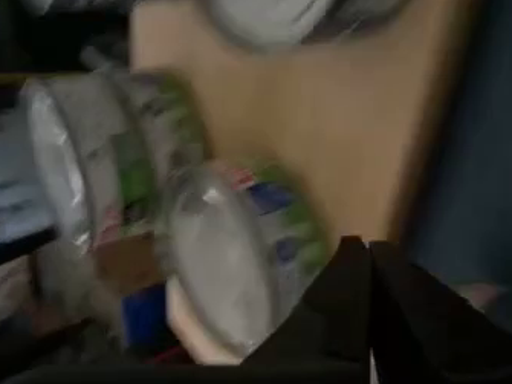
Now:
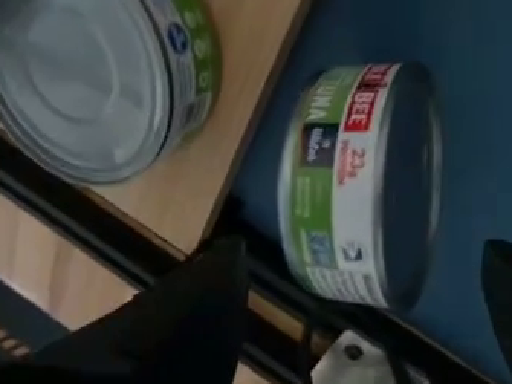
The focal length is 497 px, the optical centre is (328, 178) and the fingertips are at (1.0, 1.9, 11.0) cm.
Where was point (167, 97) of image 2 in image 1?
[270, 303]
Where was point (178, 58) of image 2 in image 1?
[282, 268]
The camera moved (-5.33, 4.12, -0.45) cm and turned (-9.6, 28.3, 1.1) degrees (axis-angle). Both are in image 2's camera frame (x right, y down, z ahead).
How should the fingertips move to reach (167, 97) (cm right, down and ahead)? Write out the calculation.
Same point in image 1: (270, 303)
Lens distortion: small
With the camera's turn undone = (270, 303) rotated by (9.6, -28.3, -1.1) degrees = (-11, 236)
Disparity in x = -11 − 167 = -178 px
Pixels from centre = -11 − 328 = -339 px
Depth = (focal length × move right − pixels from centre × move ahead) ÷ disparity = (497 × (-5.33) − (-339) × (-0.45)) ÷ (-178) = (-2649.01 − 152.55) ÷ (-178) = -2801.56 ÷ (-178) = 15.7 cm
Right of the camera = (x − centre x) × depth ÷ focal length = (167 − 328) × 15.7 ÷ 497 = -5.1 cm
Down from the camera = (y − centre y) × depth ÷ focal length = (97 − 178) × 15.7 ÷ 497 = -2.6 cm
From the fingertips = (right, down, depth) − fingertips = (-5.1, -2.6, 15.7) − (1.0, 1.9, 11.0) = (-6.1, -4.5, 4.7) cm
Would the fingertips close on that exact spot? no
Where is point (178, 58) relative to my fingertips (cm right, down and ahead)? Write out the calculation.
Same point in image 1: (282, 268)
Lens distortion: small
With the camera's turn undone = (282, 268) rotated by (9.6, -28.3, -1.1) degrees = (2, 195)
Disparity in x = 2 − 178 = -176 px
Pixels from centre = 2 − 328 = -326 px
Depth = (focal length × move right − pixels from centre × move ahead) ÷ disparity = (497 × (-5.33) − (-326) × (-0.45)) ÷ (-176) = (-2649.01 − 146.7) ÷ (-176) = -2795.71 ÷ (-176) = 15.9 cm
Right of the camera = (x − centre x) × depth ÷ focal length = (178 − 328) × 15.9 ÷ 497 = -4.8 cm
Down from the camera = (y − centre y) × depth ÷ focal length = (58 − 178) × 15.9 ÷ 497 = -3.8 cm
From the fingertips = (right, down, depth) − fingertips = (-4.8, -3.8, 15.9) − (1.0, 1.9, 11.0) = (-5.8, -5.7, 4.9) cm
Would the fingertips close on that exact spot? no
